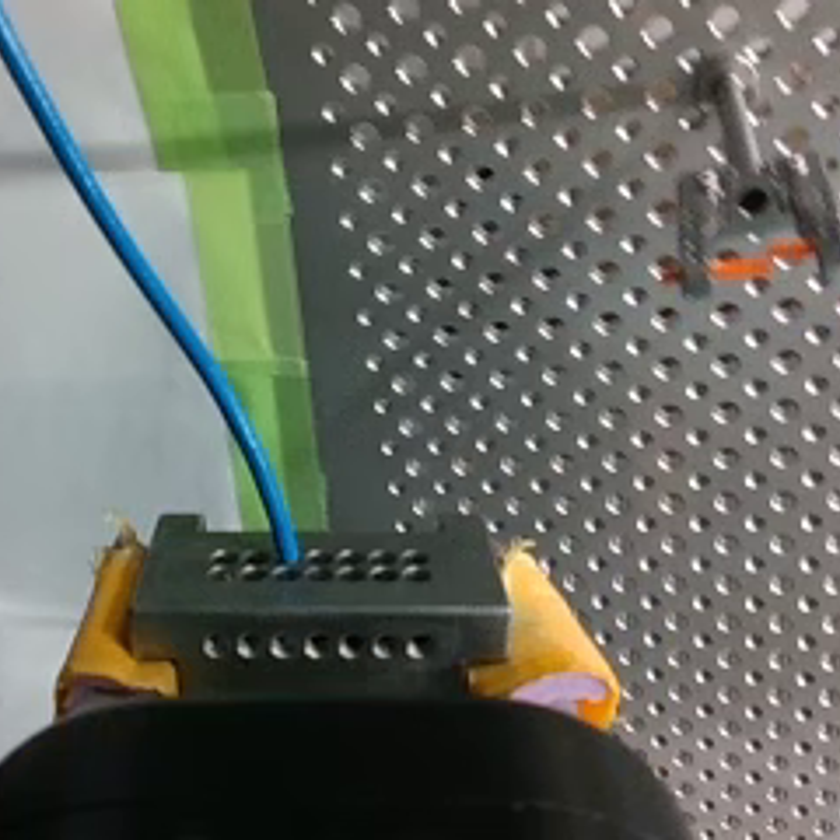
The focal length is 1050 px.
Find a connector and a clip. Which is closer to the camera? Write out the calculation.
Connector: pixel (320, 596), depth ≈ 11.3 cm
Clip: pixel (761, 197), depth ≈ 24.6 cm
Comparison: 11.3 < 24.6
Closer to the camera: connector
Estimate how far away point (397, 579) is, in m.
0.117
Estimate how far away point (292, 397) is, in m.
0.443
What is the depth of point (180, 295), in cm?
43.3
